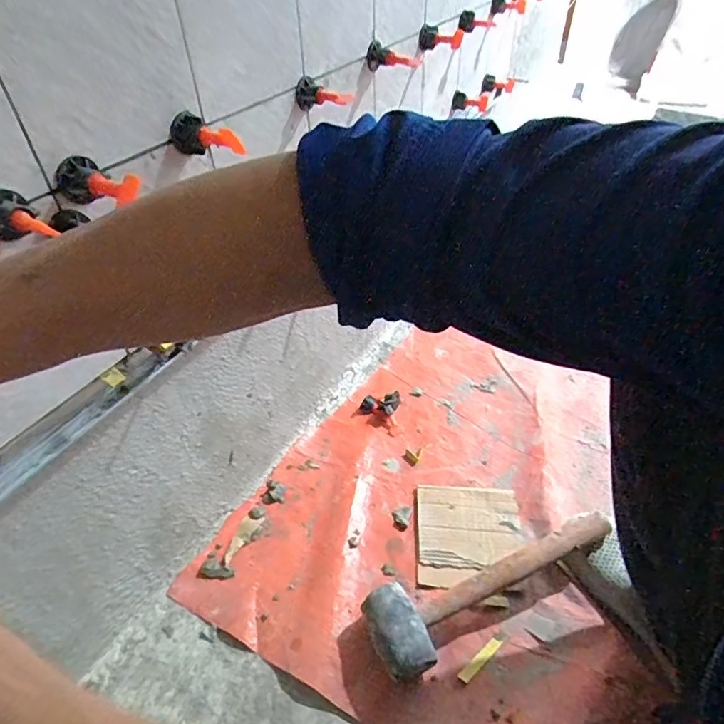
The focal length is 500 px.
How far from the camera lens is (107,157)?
371mm

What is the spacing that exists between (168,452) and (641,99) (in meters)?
2.729

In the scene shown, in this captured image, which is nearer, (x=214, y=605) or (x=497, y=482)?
(x=214, y=605)

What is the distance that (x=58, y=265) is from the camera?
0.230m

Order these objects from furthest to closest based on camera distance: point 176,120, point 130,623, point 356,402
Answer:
point 356,402 → point 130,623 → point 176,120

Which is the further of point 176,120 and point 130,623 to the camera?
point 130,623

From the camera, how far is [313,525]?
28.42 inches

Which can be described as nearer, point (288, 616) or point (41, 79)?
point (41, 79)

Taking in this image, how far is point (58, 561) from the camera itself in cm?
48.5

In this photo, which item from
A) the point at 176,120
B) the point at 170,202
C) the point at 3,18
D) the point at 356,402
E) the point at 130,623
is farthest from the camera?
the point at 356,402

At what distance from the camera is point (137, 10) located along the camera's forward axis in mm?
353

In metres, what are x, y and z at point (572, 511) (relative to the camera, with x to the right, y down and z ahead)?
(0.308, 0.218, 0.726)

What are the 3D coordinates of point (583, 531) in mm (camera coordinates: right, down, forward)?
(284, 217, 637)

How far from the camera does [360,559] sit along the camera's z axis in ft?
2.245

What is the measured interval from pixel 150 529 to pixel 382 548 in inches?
11.95

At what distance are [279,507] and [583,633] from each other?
0.432m

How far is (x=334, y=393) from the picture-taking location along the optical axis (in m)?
0.898

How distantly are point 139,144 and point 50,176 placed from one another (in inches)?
3.15

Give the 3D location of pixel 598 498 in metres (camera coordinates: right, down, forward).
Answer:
(0.362, 0.209, 0.759)

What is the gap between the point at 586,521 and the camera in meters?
0.652

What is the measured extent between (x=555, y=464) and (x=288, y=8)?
697 millimetres

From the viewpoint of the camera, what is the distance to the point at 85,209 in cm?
36.1

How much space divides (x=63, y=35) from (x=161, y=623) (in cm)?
62.5
